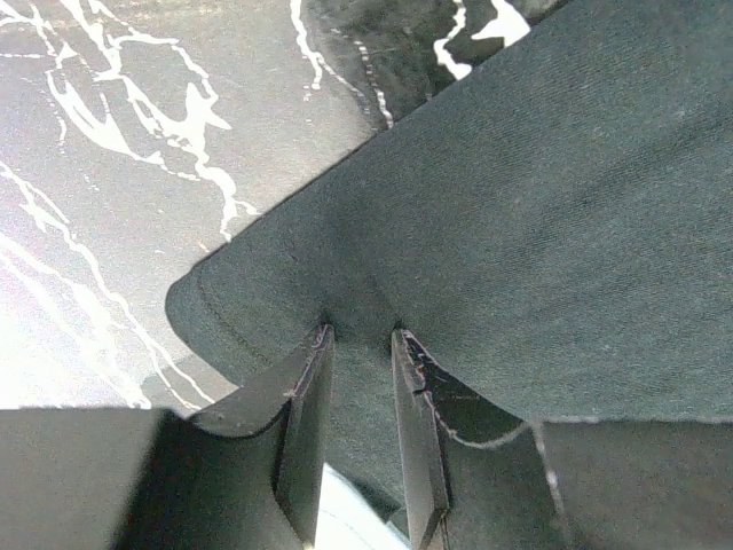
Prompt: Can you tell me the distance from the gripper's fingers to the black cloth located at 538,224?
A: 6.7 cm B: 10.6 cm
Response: A

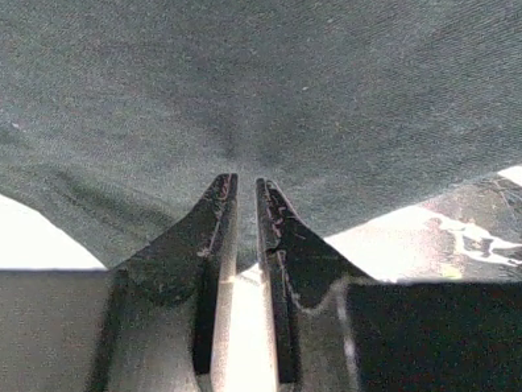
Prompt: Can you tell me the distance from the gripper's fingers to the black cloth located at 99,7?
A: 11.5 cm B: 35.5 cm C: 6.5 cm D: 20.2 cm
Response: C

